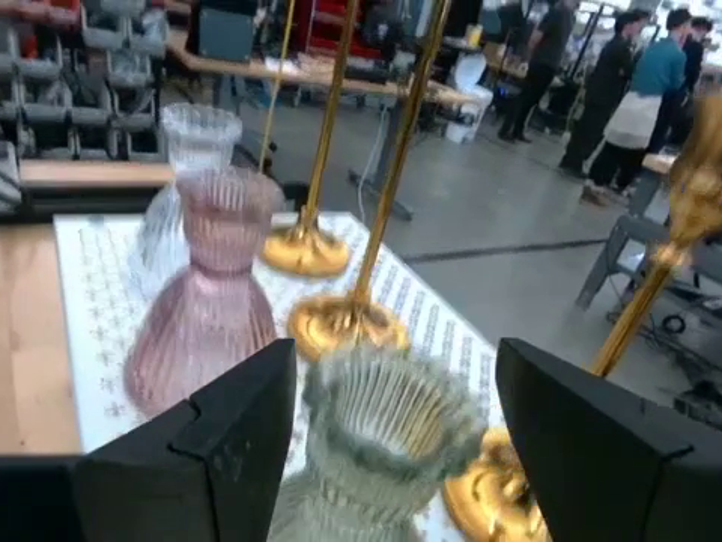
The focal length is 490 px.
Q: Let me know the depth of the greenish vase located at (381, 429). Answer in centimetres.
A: about 11.1 centimetres
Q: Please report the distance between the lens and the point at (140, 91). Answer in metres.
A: about 1.991 metres
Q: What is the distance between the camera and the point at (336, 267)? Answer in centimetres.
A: about 31.8 centimetres
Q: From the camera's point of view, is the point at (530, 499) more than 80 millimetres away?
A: yes
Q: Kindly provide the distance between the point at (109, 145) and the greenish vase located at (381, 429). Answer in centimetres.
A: about 227.5 centimetres
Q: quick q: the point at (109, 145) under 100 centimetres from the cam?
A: no
